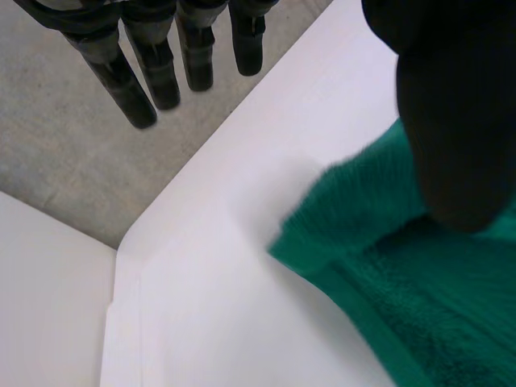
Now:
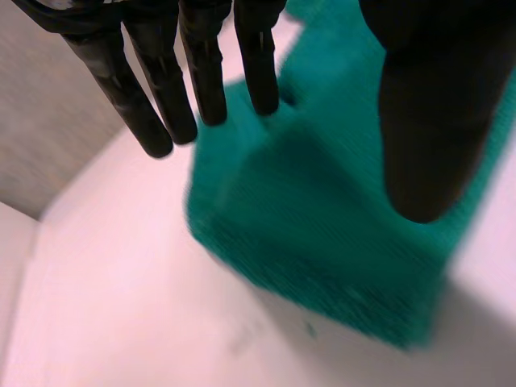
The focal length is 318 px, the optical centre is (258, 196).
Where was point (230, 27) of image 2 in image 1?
[323, 17]
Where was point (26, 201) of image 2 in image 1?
[104, 230]
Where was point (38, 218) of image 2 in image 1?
[117, 247]
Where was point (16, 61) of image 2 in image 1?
[93, 81]
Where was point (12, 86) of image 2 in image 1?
[89, 108]
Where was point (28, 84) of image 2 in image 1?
[105, 104]
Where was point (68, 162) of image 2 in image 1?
[145, 186]
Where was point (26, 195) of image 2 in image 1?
[104, 223]
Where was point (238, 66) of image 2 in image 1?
[347, 65]
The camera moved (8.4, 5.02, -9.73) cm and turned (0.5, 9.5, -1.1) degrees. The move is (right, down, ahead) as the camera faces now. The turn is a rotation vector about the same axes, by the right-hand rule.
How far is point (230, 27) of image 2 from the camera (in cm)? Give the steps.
In image 1: (323, 17)
Lens distortion: small
With the camera's turn undone = (323, 17) rotated by (-0.5, -9.5, 1.1) degrees = (273, 25)
Parallax in x = 273 - 230 = 43 px
Pixels from centre = 273 - 258 = 15 px
Depth = (focal length · move right - pixels from centre · move ahead) / parallax = (318 · 8.4 - 15 · (-9.73)) / 43 = (2671.2 - (-145.95)) / 43 = 2817.15 / 43 = 65.5 cm
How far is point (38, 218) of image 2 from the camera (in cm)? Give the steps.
In image 1: (117, 247)
Lens distortion: small
With the camera's turn undone = (117, 247) rotated by (-0.5, -9.5, 1.1) degrees = (47, 251)
Parallax in y = 251 - 218 = 33 px
Pixels from centre = 251 - 196 = 55 px
Depth = (focal length · move down - pixels from centre · move ahead) / parallax = (318 · 5.02 - 55 · (-9.73)) / 33 = (1596.36 - (-535.15)) / 33 = 2131.51 / 33 = 64.6 cm
